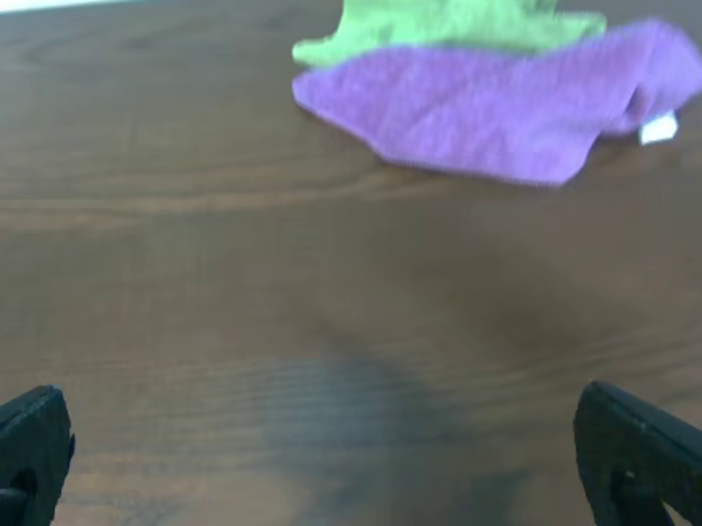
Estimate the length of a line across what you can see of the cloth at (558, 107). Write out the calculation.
Physical size ≈ 24.1 cm
Endpoints: (348, 129), (698, 93)
Size in pixels = √((698 - 348)² + (129 - 93)²) = 352 px
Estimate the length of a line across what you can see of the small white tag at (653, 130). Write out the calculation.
Physical size ≈ 2.9 cm
Endpoints: (639, 136), (677, 123)
Size in pixels = √((677 - 639)² + (136 - 123)²) = 40 px
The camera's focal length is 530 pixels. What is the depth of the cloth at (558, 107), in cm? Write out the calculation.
Depth = focal length × physical size / size in pixels = 530 × 24.1 / 352 = 36.3 cm
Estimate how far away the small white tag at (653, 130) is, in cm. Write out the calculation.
Depth = focal length × physical size / size in pixels = 530 × 2.9 / 40 = 38.4 cm
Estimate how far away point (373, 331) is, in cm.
28.8
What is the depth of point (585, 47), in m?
0.328
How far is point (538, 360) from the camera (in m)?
0.271
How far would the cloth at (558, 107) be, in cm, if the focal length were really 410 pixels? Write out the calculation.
Depth = focal length × physical size / size in pixels = 410 × 24.1 / 352 = 28.1 cm
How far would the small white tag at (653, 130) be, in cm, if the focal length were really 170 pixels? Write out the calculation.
Depth = focal length × physical size / size in pixels = 170 × 2.9 / 40 = 12.3 cm
